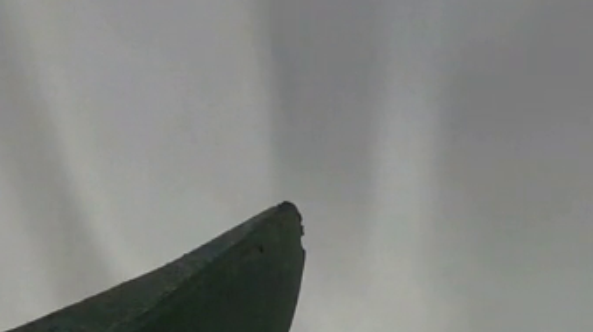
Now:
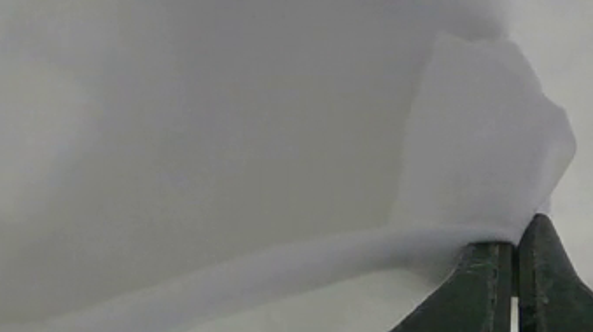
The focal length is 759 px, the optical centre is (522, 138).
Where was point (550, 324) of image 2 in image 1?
on the gripper
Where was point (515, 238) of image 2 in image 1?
on the gripper
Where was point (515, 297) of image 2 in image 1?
on the gripper
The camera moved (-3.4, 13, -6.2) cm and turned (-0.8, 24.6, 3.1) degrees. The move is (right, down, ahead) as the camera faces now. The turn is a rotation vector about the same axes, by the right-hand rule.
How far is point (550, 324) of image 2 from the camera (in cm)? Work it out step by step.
Same point in image 1: it moves with the camera, so can't triangulate
Depth: about 8.9 cm
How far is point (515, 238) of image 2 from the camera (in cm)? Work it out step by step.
Same point in image 1: it moves with the camera, so can't triangulate
Depth: about 12.6 cm
